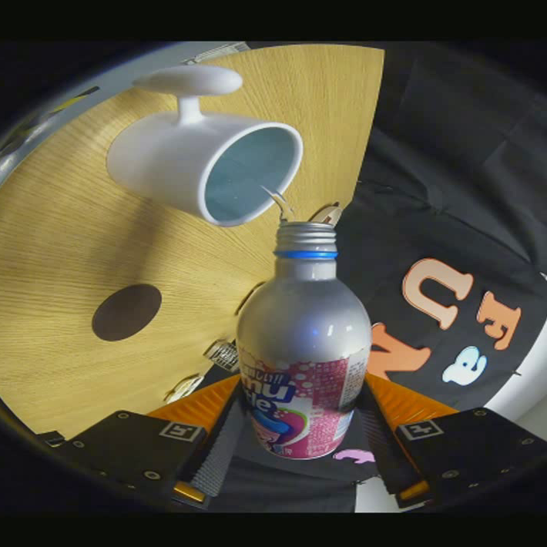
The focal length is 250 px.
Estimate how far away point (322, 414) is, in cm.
10.9
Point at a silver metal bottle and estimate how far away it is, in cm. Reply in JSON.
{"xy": [303, 326], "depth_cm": 10.0}
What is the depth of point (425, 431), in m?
0.067
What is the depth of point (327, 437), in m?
0.119
